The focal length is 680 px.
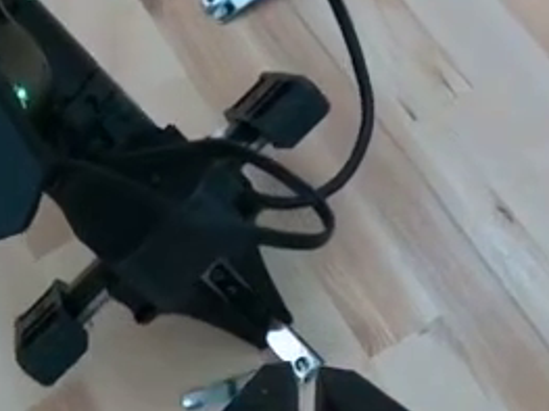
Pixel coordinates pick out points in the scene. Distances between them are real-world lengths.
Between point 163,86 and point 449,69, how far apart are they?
16.7cm

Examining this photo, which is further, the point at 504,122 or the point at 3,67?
the point at 504,122

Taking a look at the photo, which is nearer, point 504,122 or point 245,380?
point 245,380

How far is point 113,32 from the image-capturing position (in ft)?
1.416

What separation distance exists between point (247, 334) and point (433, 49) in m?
0.197

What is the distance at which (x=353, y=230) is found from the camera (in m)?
0.370

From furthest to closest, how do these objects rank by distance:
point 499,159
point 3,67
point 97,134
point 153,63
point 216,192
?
point 153,63 > point 499,159 > point 97,134 > point 216,192 > point 3,67

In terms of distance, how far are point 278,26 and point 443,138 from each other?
0.397 ft

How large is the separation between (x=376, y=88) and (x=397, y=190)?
0.209ft

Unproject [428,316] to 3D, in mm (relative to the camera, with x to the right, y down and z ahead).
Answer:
(79, 58, 349)

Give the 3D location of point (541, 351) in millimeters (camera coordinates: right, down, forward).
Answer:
(133, 73, 337)

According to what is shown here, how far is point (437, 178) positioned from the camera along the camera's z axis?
0.375m

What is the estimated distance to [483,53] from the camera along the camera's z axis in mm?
398

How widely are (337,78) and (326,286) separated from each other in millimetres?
124

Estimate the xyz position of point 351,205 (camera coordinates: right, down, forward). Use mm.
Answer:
(42, 1, 374)

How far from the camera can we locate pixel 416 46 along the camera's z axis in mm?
404

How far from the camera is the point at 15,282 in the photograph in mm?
380

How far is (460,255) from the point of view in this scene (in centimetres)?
35.9

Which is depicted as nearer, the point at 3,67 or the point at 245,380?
the point at 3,67

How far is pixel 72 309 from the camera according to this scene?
296 millimetres

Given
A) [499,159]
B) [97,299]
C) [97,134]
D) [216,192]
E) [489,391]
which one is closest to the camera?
[216,192]

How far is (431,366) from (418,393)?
15 millimetres

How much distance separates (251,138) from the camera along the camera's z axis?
30.8 centimetres
